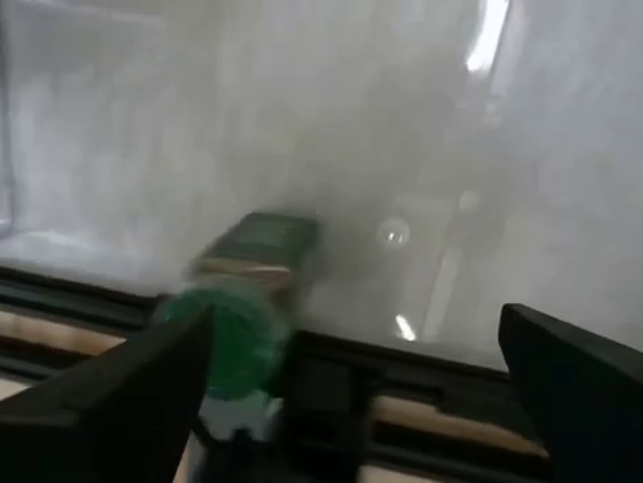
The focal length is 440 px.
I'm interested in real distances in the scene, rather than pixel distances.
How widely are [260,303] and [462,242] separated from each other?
0.134 metres

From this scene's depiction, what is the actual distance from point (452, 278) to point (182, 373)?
0.190 meters

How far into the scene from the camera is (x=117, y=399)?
65 millimetres

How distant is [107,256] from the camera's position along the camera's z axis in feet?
0.906

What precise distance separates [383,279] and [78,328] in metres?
0.201

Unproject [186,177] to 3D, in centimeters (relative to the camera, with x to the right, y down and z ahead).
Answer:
(-7.8, -3.7, 25.0)

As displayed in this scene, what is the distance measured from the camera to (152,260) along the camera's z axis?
0.272 m

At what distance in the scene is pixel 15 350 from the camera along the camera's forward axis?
0.997 feet

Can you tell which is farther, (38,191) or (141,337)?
(38,191)

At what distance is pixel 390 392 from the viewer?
254 millimetres

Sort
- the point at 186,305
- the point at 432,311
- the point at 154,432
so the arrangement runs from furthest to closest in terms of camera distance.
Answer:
the point at 432,311, the point at 186,305, the point at 154,432

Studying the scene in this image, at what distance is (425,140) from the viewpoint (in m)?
0.224

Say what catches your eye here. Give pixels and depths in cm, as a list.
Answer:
- green-lidded spice jar [229,337]: 15.0 cm

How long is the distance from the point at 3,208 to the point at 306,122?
20.4cm

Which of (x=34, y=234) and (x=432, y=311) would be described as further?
(x=34, y=234)

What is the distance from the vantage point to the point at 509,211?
0.752 ft

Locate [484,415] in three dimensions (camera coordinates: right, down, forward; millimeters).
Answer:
(92, 99, 244)

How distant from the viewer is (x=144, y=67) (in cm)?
23.3
